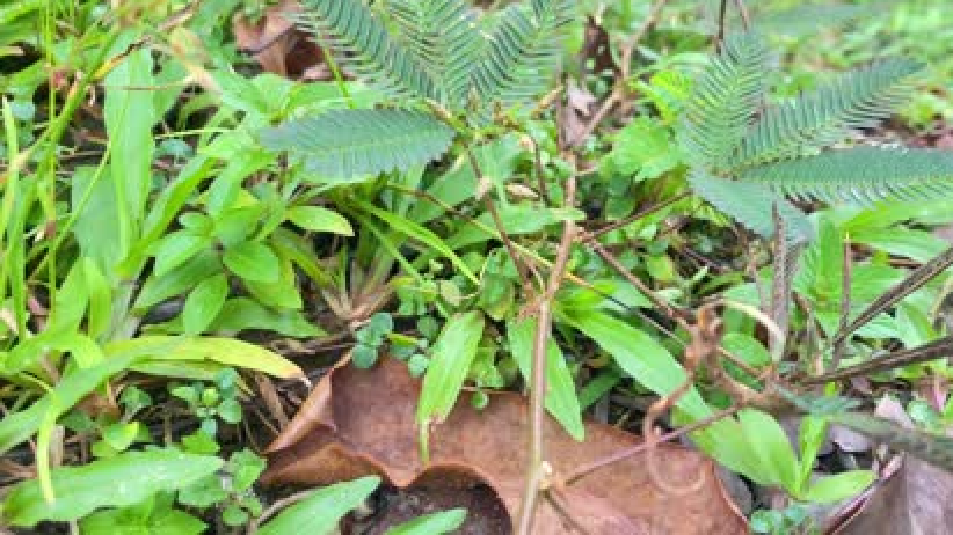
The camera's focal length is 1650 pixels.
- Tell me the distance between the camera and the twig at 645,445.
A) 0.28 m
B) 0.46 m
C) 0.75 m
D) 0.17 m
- A
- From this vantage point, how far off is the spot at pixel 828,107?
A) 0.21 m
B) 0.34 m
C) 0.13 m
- B
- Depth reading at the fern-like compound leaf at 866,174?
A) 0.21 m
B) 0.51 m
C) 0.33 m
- C
